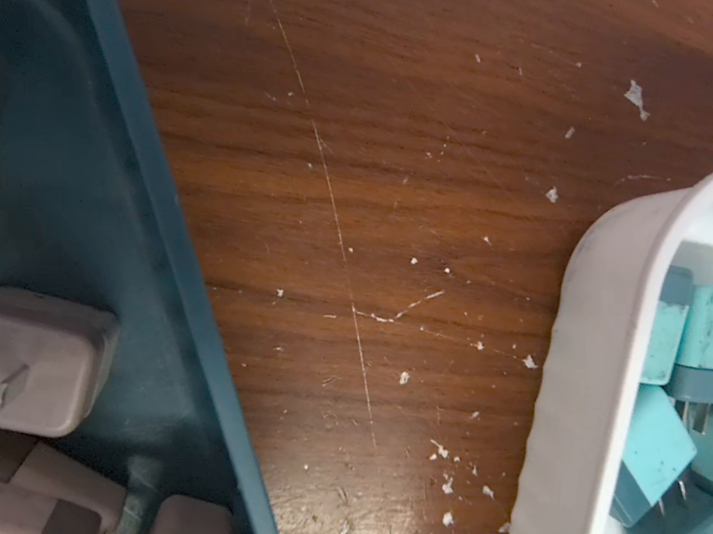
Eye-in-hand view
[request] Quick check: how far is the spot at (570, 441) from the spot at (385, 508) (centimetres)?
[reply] 7.9
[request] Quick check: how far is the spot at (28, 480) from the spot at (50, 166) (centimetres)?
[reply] 8.5
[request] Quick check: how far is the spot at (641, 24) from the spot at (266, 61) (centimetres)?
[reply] 15.7
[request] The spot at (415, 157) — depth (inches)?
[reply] 8.1
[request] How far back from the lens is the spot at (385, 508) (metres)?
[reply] 0.222
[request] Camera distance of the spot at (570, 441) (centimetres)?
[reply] 18.9
